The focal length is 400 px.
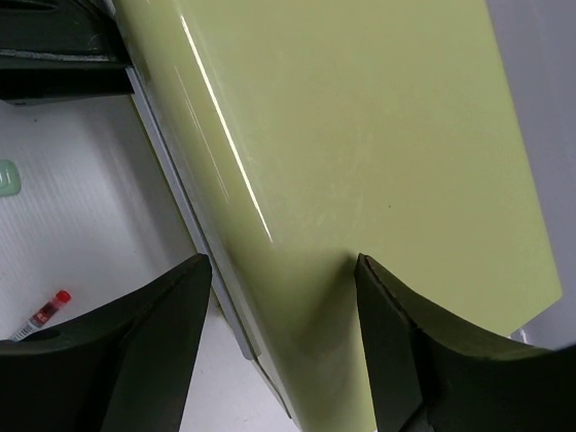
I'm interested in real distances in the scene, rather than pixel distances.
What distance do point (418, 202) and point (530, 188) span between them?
0.206ft

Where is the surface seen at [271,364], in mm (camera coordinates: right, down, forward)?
(-7, 61, 164)

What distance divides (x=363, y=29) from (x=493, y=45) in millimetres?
64

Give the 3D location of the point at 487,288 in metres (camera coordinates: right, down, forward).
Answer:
(0.087, 0.032, 0.172)

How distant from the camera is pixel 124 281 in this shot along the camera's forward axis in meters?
0.317

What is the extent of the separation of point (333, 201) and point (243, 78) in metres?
0.053

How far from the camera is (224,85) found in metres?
0.136

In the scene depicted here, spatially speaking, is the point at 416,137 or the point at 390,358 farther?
the point at 416,137

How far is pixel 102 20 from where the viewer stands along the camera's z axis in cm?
17.2

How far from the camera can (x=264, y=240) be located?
0.142 meters

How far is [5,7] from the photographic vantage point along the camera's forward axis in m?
0.159

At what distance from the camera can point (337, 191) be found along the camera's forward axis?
149 millimetres

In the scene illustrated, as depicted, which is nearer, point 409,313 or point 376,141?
point 409,313

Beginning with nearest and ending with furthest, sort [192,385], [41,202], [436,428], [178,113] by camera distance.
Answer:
[436,428]
[178,113]
[41,202]
[192,385]

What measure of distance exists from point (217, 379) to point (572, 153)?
1.202ft

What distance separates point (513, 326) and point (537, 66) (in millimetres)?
268

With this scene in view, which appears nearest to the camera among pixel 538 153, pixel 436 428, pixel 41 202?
pixel 436 428

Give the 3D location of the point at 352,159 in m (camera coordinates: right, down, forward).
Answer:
(0.024, -0.021, 0.150)

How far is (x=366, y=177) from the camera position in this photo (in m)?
0.152

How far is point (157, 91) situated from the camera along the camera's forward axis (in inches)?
5.59

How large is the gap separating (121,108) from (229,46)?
0.687ft

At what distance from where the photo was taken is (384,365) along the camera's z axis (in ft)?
0.338

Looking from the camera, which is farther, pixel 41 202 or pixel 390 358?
pixel 41 202
